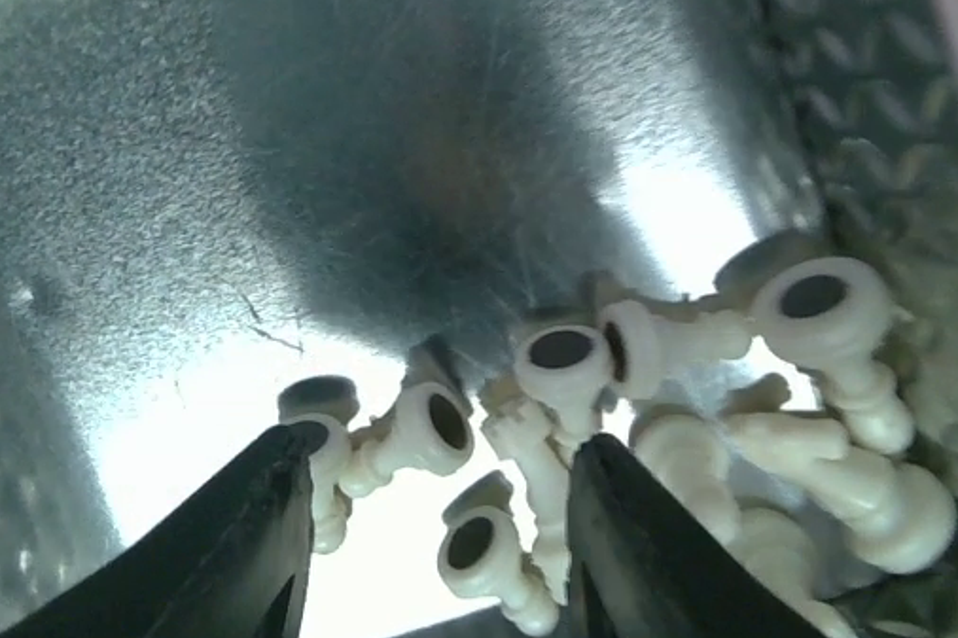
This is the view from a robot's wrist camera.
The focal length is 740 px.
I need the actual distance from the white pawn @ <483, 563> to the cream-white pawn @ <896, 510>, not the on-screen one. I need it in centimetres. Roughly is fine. 7 cm
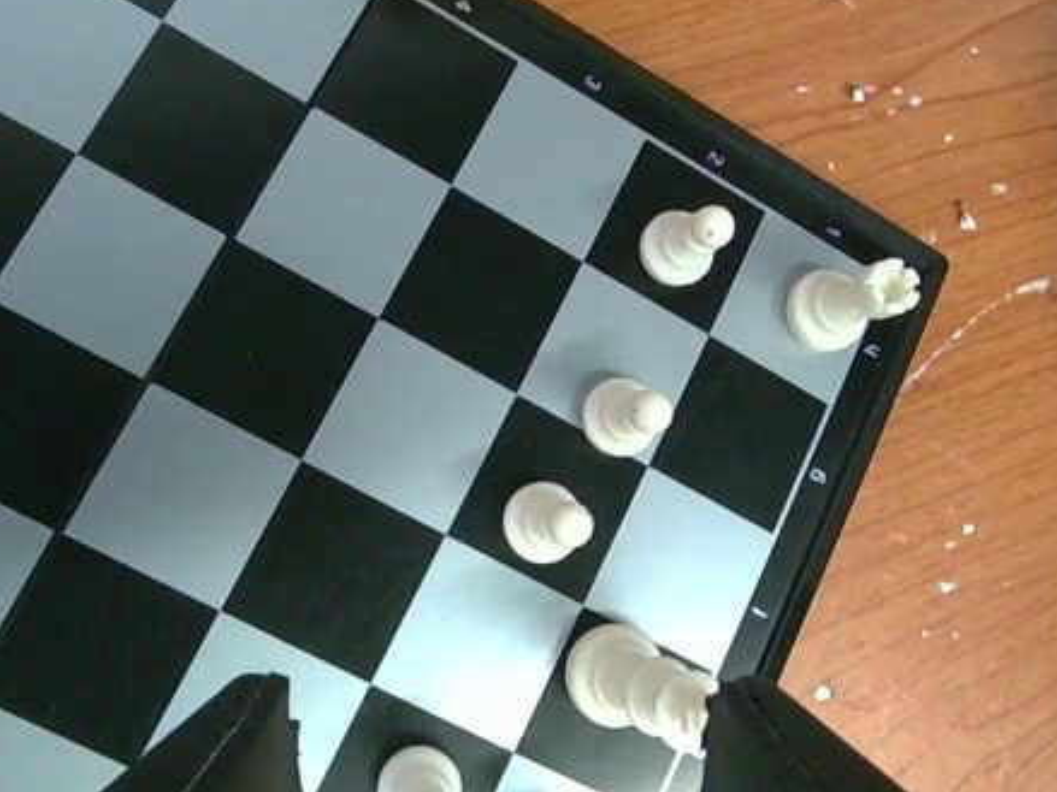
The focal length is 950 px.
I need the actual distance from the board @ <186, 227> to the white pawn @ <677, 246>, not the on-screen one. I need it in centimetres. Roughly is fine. 10 cm
